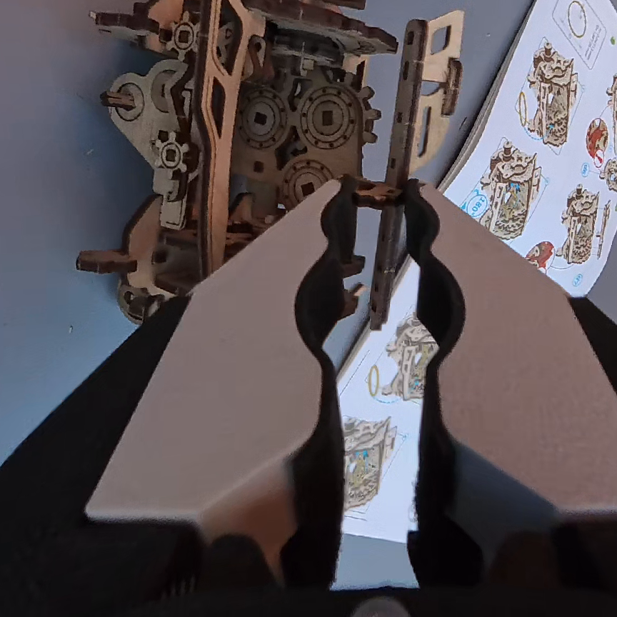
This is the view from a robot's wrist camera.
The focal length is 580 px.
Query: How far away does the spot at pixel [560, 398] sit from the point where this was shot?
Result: About 75 mm
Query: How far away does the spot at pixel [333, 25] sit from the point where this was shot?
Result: About 130 mm
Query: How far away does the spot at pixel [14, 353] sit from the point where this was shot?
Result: About 191 mm
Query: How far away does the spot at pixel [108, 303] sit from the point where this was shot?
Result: About 200 mm
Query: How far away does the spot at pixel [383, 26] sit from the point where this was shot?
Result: About 213 mm
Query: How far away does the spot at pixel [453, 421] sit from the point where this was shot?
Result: About 74 mm
